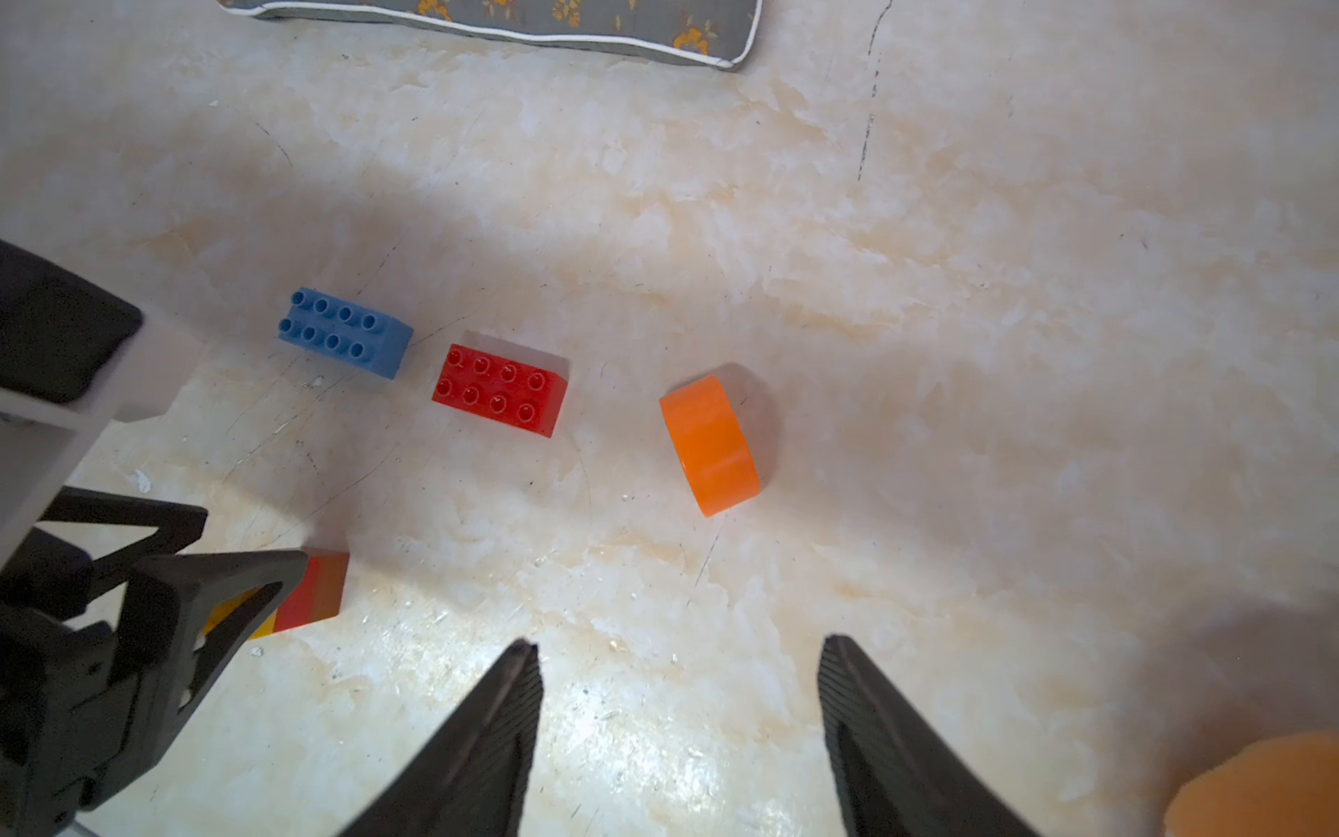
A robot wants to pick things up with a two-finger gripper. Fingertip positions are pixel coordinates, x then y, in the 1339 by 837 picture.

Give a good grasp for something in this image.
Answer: [[333, 380], [370, 294]]

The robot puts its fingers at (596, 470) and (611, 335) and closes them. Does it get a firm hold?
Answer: No

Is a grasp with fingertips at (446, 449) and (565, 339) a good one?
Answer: Yes

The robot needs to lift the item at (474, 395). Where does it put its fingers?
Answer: [[489, 442], [519, 347]]

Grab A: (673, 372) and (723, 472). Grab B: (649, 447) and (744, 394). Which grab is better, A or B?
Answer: B

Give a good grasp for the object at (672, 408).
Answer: [[662, 469], [755, 426]]

